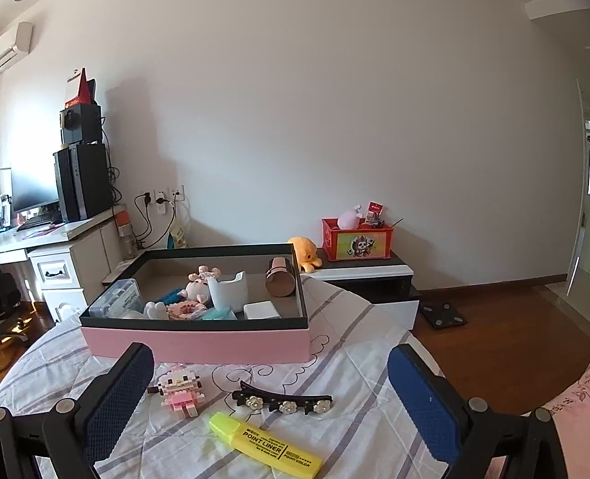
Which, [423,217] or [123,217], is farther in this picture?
[423,217]

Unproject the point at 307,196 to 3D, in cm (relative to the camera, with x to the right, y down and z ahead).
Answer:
(6.8, -22.5, 145.9)

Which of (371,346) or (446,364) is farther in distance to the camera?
(446,364)

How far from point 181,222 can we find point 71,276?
2.167 ft

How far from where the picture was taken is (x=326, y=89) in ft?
4.293

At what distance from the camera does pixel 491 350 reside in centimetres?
120.2

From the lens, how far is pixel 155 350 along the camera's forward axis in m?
0.271

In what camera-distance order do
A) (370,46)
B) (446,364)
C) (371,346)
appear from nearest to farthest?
(371,346)
(446,364)
(370,46)

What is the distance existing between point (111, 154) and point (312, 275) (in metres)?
1.262

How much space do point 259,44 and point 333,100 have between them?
1.622 ft

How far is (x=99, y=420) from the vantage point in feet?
0.168

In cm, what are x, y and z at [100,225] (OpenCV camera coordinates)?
(-92.9, -9.2, 112.0)

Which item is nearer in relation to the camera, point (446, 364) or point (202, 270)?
point (202, 270)

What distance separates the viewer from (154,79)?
3.892 ft

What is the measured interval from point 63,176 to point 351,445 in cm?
143.6

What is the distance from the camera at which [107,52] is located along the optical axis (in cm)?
108.4

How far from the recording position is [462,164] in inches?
58.48

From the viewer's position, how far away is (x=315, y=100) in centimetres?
132.1

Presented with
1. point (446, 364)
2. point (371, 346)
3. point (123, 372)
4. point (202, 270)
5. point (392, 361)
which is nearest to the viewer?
point (123, 372)

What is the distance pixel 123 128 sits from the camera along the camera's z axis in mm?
1238

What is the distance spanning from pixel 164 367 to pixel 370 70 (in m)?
1.585

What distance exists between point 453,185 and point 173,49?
178.0 cm

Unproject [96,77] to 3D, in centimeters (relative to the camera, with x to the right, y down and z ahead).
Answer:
(-110.0, -98.9, 111.8)
